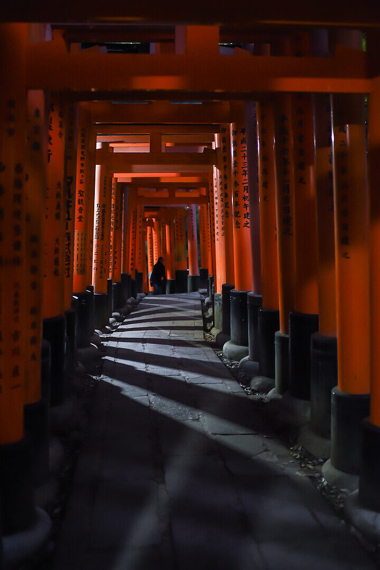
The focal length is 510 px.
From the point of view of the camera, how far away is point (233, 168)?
7.01m

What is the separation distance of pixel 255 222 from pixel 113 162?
4318mm

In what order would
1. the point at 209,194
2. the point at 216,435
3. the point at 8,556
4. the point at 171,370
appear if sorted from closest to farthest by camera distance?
the point at 8,556, the point at 216,435, the point at 171,370, the point at 209,194

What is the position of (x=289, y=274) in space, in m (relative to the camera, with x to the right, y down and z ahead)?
(0.93, -0.10, 4.74)

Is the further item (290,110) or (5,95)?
(290,110)

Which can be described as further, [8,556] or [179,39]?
[179,39]

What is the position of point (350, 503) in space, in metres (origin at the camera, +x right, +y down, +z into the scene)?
(0.90, 1.23, 2.85)

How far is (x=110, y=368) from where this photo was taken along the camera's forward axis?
21.1 ft

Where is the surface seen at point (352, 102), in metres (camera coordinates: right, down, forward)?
(0.99, -1.11, 3.09)

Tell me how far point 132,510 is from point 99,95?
268 centimetres

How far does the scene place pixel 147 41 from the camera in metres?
5.31

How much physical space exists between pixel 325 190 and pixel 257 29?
188cm

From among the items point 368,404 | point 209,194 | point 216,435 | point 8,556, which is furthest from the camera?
point 209,194

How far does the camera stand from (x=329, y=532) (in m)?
2.71

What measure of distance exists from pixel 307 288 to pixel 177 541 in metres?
2.37

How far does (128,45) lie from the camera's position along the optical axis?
6644 millimetres

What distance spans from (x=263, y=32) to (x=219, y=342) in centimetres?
473

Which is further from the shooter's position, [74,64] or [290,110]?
[290,110]

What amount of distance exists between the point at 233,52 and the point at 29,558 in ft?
17.8

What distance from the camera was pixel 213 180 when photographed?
10.6 m

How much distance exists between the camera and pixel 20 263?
264cm

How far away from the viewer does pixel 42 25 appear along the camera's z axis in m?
3.66

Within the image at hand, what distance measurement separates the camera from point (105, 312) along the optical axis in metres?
9.86
